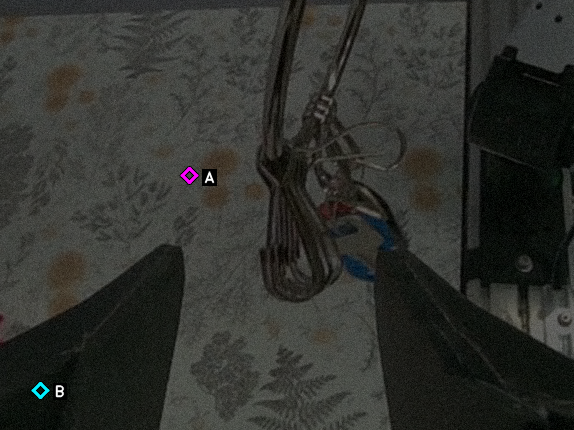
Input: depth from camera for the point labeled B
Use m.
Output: Looks like 0.071 m.
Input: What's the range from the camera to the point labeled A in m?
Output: Depth: 0.665 m.
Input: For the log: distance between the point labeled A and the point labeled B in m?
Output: Close to 0.602 m.
